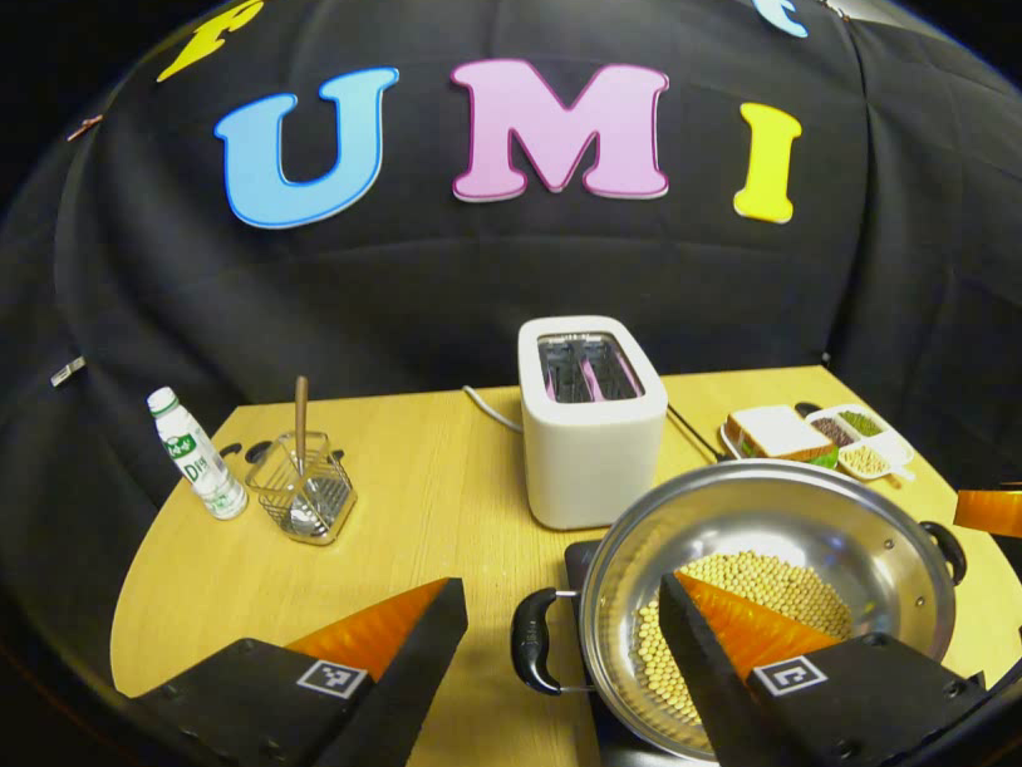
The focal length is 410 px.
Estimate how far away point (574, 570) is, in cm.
30.0
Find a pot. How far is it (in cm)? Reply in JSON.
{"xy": [761, 570], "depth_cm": 26.6}
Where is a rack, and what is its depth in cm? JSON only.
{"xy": [305, 495], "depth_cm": 33.8}
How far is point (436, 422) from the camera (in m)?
0.568
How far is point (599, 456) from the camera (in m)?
0.335
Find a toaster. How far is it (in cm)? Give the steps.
Position in the image: (591, 426)
Endpoints: (521, 426), (666, 417)
Apparent span = sqrt((666 - 521)^2 + (426 - 417)^2) = 145 px
True span ≈ 11.7 cm
Depth = focal length * true span / apparent span = 410 * 11.7 / 145 = 33.1 cm
